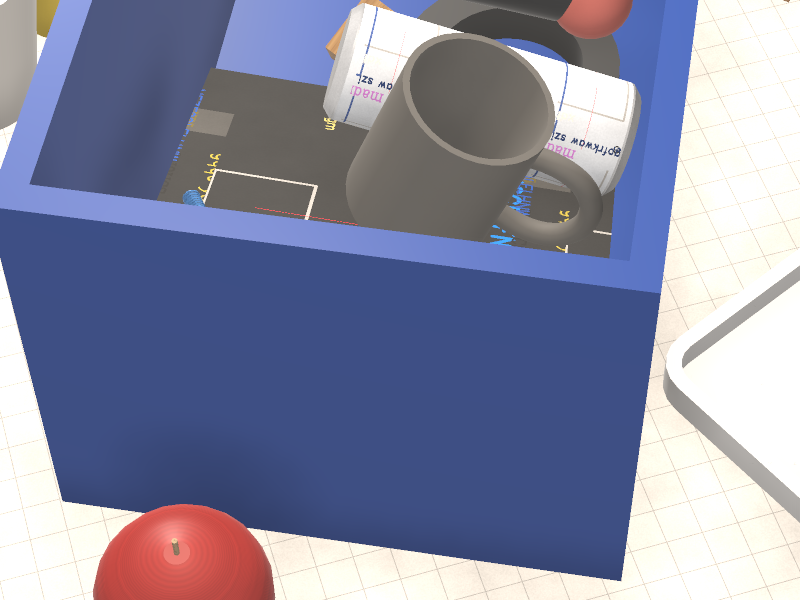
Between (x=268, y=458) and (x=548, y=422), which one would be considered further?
(x=268, y=458)

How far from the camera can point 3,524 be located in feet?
3.42

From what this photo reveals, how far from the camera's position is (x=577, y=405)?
0.91m

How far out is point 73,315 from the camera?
3.026 ft

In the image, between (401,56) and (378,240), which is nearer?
(378,240)

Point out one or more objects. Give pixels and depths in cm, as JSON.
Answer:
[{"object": "mug", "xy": [477, 121], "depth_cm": 96.9}]

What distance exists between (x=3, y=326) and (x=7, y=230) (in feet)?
0.77

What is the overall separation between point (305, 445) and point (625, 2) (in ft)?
1.05

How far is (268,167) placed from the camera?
1.01 meters

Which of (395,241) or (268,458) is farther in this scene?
(268,458)

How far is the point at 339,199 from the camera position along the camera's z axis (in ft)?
3.26

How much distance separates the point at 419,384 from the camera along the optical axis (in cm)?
92.0

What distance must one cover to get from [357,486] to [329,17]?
1.078 feet

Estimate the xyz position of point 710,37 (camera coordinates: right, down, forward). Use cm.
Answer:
(16.7, -14.1, 121.5)

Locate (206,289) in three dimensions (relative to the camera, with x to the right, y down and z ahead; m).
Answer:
(-0.076, -0.004, 0.891)

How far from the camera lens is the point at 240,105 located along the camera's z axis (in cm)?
105.3

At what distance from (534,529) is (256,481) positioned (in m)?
0.12

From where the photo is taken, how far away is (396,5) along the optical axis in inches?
48.33
